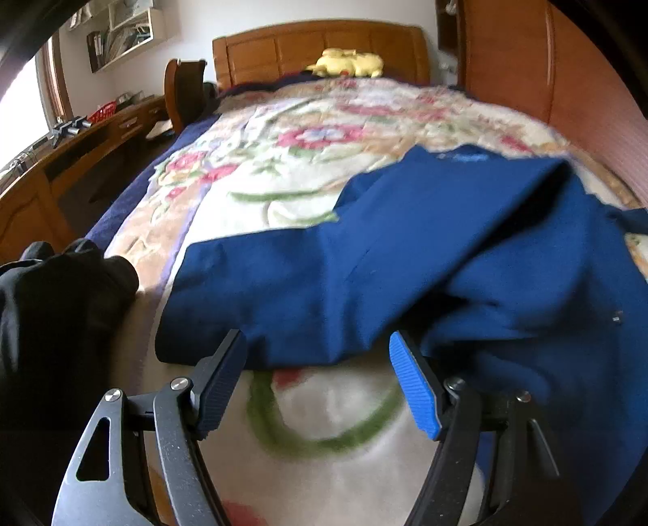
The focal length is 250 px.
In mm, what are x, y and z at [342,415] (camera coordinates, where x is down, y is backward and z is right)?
(84, -128, 15)

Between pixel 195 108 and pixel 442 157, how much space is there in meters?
1.101

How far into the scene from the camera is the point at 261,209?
0.278 m

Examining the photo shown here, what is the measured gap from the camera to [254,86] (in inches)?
42.88

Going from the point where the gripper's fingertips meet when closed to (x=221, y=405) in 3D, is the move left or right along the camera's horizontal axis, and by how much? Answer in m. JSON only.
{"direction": "left", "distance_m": 0.034}

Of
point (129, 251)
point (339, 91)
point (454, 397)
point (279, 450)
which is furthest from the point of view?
point (339, 91)

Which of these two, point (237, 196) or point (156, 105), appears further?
point (156, 105)

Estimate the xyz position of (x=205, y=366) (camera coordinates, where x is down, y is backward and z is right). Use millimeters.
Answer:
(35, -79, -41)

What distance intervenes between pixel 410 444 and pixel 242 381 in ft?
0.361

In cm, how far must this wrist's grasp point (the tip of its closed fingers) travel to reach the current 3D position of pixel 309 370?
3.5

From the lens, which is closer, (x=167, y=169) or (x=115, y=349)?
(x=115, y=349)

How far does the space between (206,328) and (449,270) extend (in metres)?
0.149

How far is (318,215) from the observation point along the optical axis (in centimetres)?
25.8

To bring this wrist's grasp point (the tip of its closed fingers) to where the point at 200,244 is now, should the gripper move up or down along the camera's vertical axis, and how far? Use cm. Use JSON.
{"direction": "up", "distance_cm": 5.9}

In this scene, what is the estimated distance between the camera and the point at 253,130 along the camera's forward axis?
0.563 m

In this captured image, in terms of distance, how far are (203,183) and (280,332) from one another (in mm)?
323

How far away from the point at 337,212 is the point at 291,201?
2.61 inches

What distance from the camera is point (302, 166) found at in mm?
351

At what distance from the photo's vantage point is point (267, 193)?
11.96 inches

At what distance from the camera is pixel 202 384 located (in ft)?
0.229

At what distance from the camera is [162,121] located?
1010 millimetres

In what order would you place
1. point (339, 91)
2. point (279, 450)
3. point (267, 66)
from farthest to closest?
point (267, 66) → point (339, 91) → point (279, 450)

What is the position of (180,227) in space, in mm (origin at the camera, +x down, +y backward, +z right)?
(-55, -276, -172)

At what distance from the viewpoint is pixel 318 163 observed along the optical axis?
353 millimetres

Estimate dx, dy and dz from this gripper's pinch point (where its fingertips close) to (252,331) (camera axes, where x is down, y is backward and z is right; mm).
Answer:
(3, -21, -41)

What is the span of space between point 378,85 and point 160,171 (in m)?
1.145

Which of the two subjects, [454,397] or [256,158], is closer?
[454,397]
